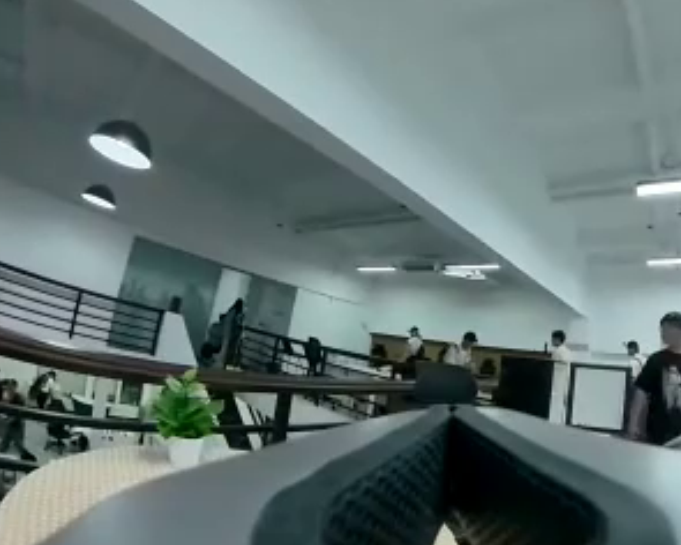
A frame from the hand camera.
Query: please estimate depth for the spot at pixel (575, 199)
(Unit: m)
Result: Along the camera's viewing axis, the spot at pixel (575, 199) is 3.907m out.
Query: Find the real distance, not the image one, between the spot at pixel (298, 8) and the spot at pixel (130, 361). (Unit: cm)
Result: distance from the spot at pixel (298, 8) to the spot at pixel (130, 361) is roughly 173.7cm
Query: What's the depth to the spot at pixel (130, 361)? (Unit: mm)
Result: From where the picture was taken, the spot at pixel (130, 361) is about 1249mm away.
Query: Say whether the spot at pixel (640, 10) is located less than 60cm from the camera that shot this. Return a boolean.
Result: false
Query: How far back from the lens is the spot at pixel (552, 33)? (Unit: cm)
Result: The distance from the camera to the spot at pixel (552, 33) is 205.0cm.
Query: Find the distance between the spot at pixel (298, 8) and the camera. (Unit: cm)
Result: The spot at pixel (298, 8) has a depth from the camera of 152.2cm.
